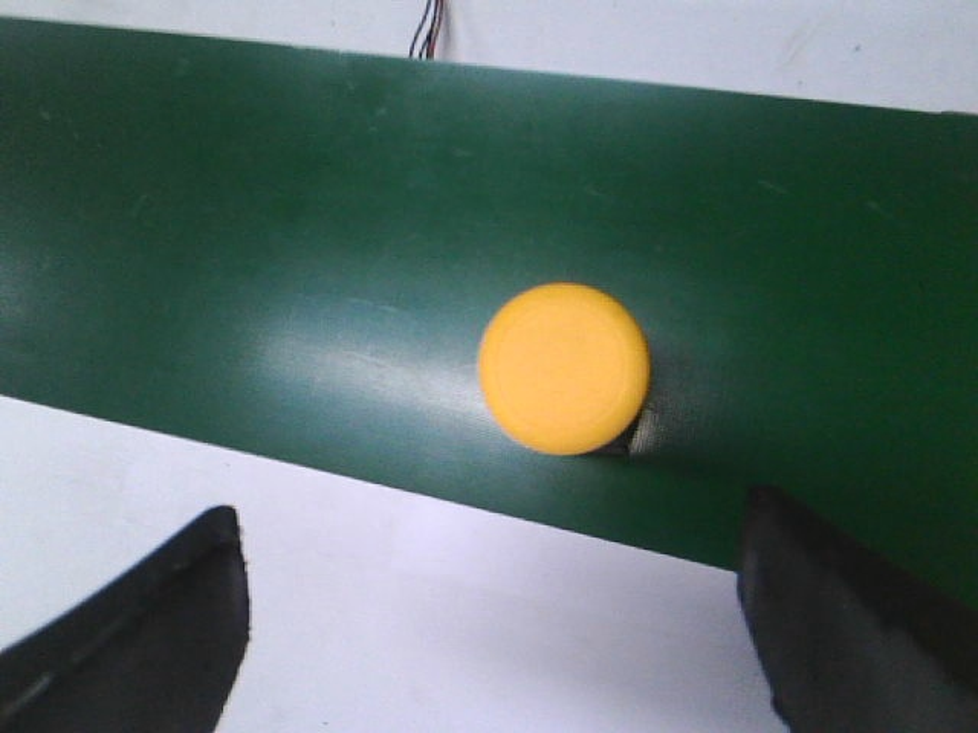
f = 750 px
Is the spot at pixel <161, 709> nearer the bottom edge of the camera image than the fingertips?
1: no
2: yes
2
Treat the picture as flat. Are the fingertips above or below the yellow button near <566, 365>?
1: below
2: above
1
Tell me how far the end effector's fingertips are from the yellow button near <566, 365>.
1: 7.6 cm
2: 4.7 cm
2
